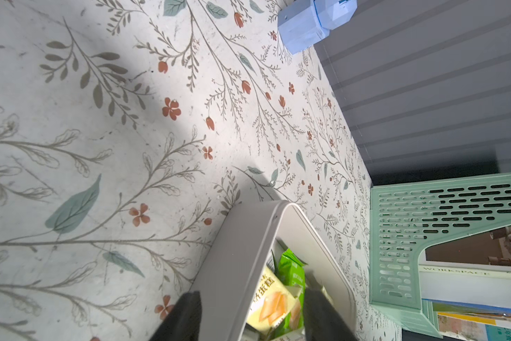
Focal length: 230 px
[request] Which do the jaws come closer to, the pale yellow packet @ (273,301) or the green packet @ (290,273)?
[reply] the pale yellow packet
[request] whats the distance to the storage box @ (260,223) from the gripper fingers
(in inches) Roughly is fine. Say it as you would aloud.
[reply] four inches
